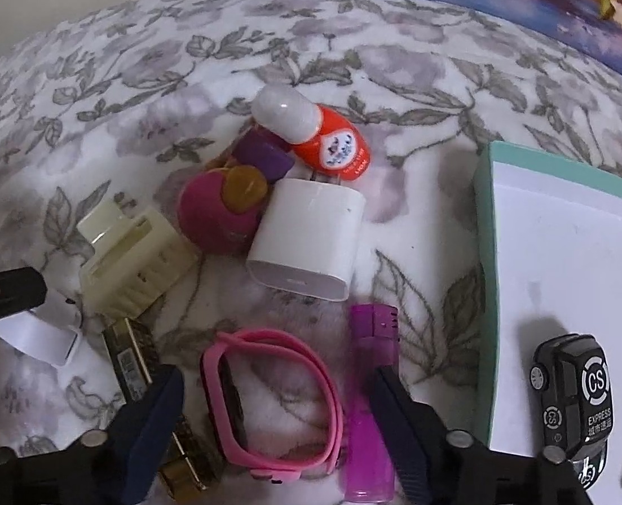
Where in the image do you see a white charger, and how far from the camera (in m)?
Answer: (306, 238), 0.134m
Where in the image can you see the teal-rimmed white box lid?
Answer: (490, 273)
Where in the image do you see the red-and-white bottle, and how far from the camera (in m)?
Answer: (311, 128), 0.128m
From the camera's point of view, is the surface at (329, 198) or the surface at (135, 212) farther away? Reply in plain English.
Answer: My answer is the surface at (135, 212).
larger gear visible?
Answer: nope
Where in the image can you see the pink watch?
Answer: (271, 410)
